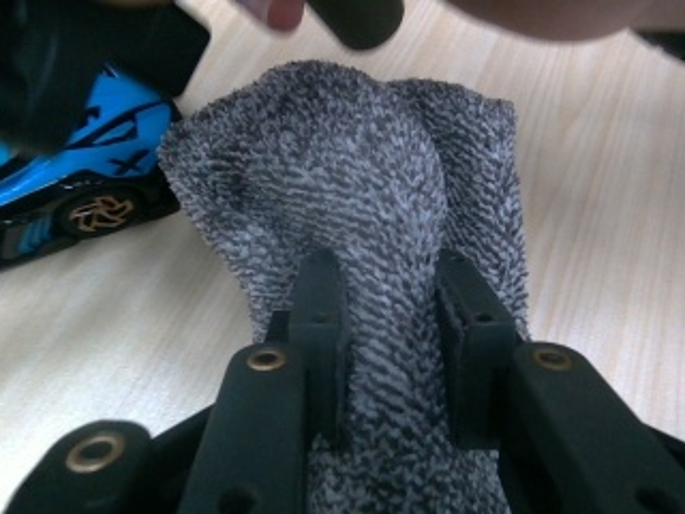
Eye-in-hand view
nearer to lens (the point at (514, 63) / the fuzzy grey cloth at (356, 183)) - the fuzzy grey cloth at (356, 183)
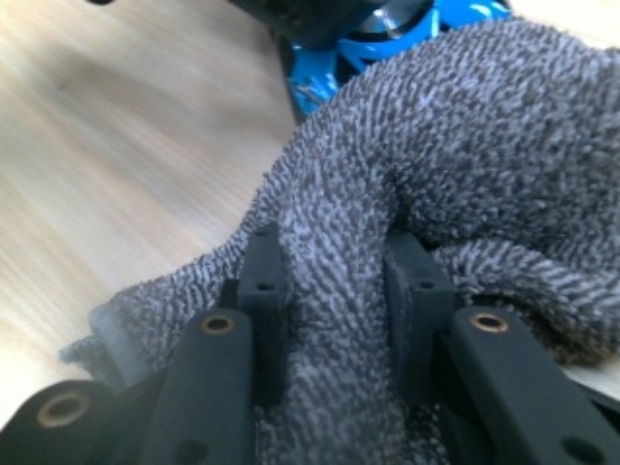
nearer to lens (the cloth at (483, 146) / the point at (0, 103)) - the cloth at (483, 146)
